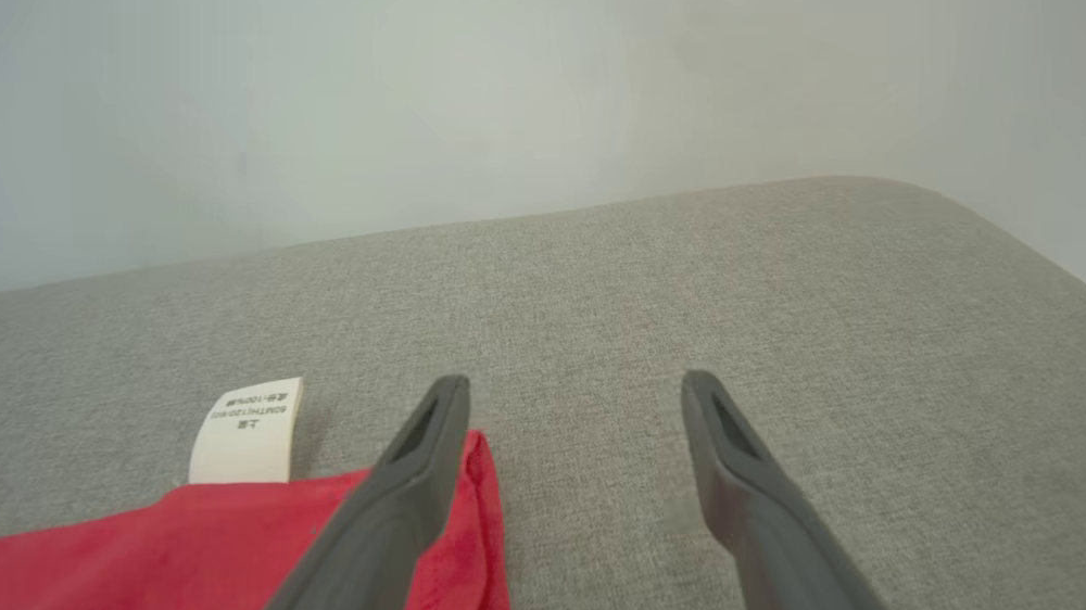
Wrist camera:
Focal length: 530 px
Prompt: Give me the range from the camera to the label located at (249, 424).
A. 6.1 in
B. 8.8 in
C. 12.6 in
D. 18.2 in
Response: A

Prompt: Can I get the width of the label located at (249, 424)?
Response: 1.1 in

